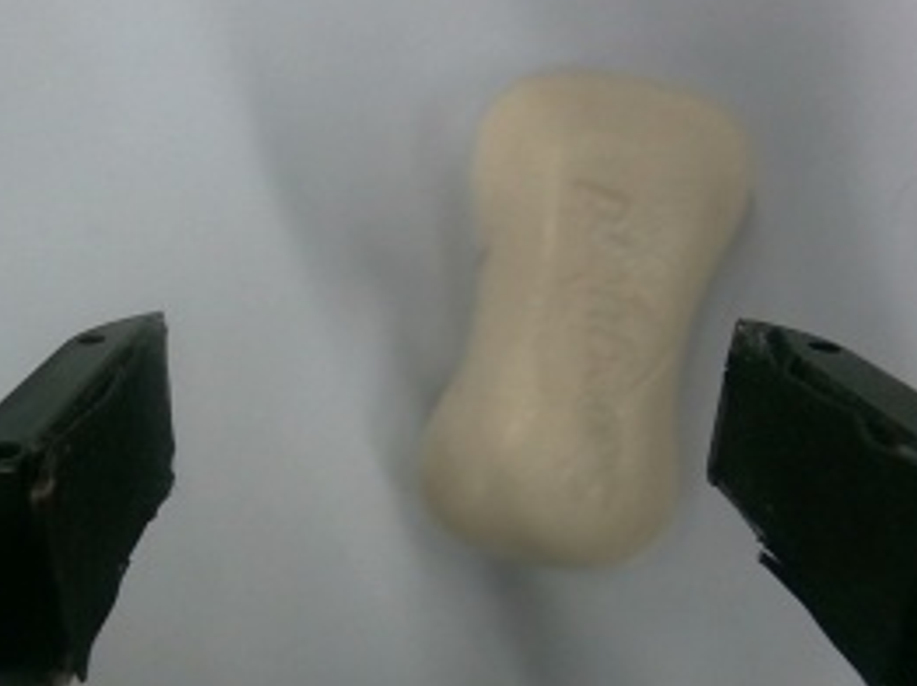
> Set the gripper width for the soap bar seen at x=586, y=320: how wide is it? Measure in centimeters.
I'd estimate 4cm.
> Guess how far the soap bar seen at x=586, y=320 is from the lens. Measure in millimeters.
I'd estimate 130mm.
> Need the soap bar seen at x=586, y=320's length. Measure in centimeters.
It comes to about 9cm.
